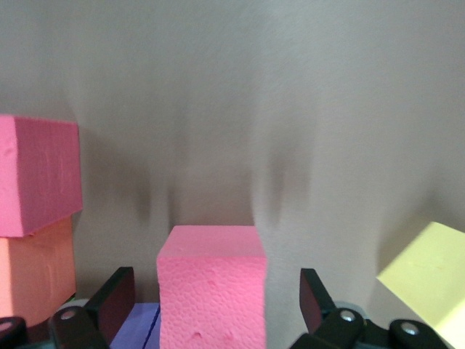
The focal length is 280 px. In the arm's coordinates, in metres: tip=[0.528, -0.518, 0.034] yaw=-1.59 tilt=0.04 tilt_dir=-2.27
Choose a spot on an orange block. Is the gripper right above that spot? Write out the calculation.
Orange block: at (38, 276)
Where the gripper would land: (217, 284)
Error right in the picture ~ -0.109 m
Error up in the picture ~ 0.003 m
Picture right, in the arm's axes = (cos(yaw), sin(yaw)) = (cos(-1.59), sin(-1.59)) = (-0.019, -1.000)
Picture up, in the arm's axes = (-sin(yaw), cos(yaw)) = (1.000, -0.019)
Move = error right * picture right + error up * picture up = -0.109 * (-0.019, -1.000) + 0.003 * (1.000, -0.019) = (0.005, 0.109) m
Target = tip + move = (0.528, -0.518) + (0.005, 0.109) = (0.533, -0.409) m
Distance to move = sqrt(0.005**2 + 0.109**2) = 0.109 m
Lined up (within 0.02 m)? 0.109 >= 0.02, so no
